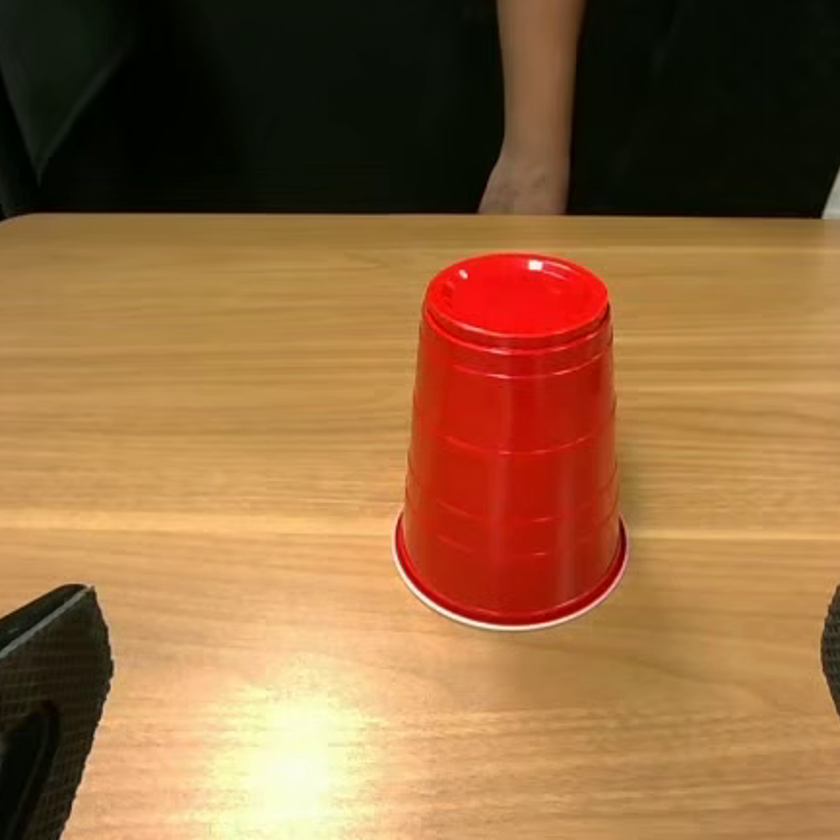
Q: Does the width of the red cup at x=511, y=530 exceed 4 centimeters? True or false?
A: True.
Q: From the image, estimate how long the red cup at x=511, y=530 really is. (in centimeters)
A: 13.5
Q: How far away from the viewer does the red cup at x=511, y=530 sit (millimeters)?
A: 260
